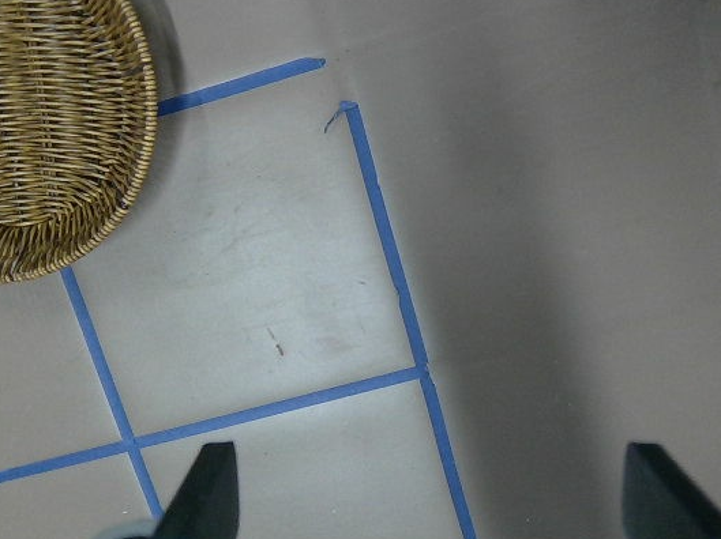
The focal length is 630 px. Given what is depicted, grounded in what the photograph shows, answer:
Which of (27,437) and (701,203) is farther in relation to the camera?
(27,437)

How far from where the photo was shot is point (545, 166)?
0.437 metres

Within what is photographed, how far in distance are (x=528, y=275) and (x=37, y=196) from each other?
1.166 ft

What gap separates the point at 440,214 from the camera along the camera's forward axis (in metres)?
0.447

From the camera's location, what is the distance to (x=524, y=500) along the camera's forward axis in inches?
19.37

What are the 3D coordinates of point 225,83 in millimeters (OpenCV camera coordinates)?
(-93, -129, 433)

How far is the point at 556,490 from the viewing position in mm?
489

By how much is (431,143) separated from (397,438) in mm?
224

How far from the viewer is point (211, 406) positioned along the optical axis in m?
0.485

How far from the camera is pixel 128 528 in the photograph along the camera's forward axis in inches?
20.10

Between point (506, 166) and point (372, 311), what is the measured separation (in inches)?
5.54

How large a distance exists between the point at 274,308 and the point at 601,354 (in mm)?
243

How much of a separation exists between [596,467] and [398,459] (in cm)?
15.1

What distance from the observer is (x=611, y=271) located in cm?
45.0

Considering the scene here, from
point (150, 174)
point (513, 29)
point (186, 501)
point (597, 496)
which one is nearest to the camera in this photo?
point (186, 501)

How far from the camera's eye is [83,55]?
427mm

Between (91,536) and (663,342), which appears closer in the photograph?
(663,342)

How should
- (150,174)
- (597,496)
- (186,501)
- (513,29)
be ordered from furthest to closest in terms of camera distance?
(597,496) > (150,174) > (513,29) > (186,501)

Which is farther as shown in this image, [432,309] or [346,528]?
[346,528]

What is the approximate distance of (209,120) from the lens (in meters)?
0.439

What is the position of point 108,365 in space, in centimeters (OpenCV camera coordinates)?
(-19.0, 7.2, 48.0)

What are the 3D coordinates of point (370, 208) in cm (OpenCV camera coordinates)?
(0.7, -4.3, 44.8)

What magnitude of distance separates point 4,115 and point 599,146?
1.358 ft
